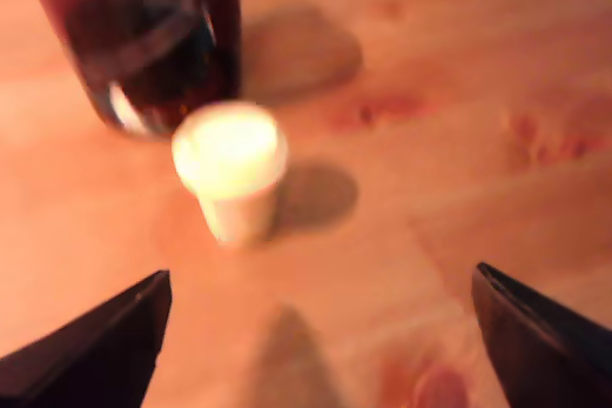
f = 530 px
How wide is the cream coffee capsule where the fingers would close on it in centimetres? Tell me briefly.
The physical width of the cream coffee capsule comes out to 3.4 centimeters.

